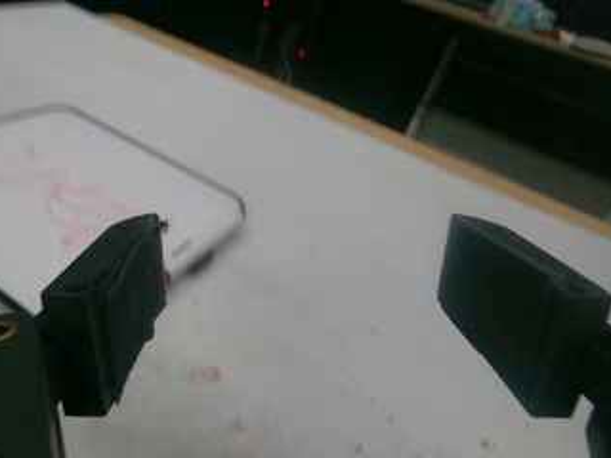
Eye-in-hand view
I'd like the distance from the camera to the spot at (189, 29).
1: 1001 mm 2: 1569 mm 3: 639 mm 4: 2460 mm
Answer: 2
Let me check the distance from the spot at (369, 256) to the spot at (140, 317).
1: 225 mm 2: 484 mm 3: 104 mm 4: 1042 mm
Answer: 1
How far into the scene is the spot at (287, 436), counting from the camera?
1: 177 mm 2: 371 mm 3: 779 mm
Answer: 1
